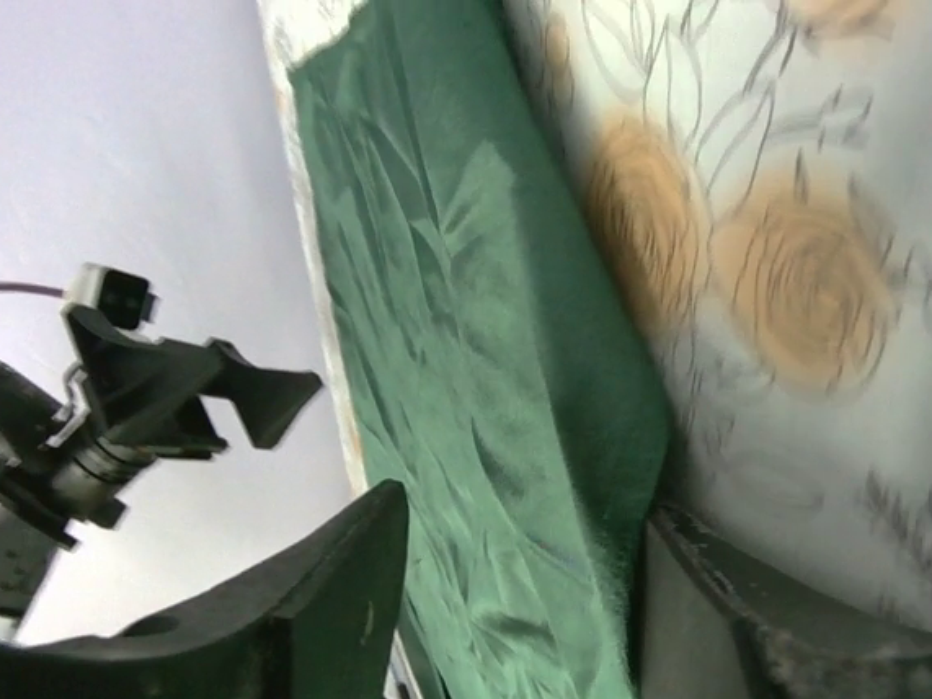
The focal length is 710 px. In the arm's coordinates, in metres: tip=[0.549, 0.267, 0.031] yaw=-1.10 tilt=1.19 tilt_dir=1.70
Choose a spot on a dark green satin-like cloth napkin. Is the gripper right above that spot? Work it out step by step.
Dark green satin-like cloth napkin: at (508, 392)
Spot straight below the gripper: (560, 474)
Offset right in the image ≈ -0.029 m
Offset up in the image ≈ 0.006 m
Image right, in the arm's axes = (cos(yaw), sin(yaw)) = (cos(-1.10), sin(-1.10)) = (0.454, -0.891)
Image up, in the arm's axes = (-sin(yaw), cos(yaw)) = (0.891, 0.454)
Move = offset right × image right + offset up × image up = -0.029 × (0.454, -0.891) + 0.006 × (0.891, 0.454) = (-0.008, 0.029) m
Goal = tip + move = (0.549, 0.267) + (-0.008, 0.029) = (0.541, 0.296) m
Length of the move = √((-0.008)² + 0.029²) = 0.030 m
Lined up (within 0.02 m)? 0.030 ≥ 0.02, so no
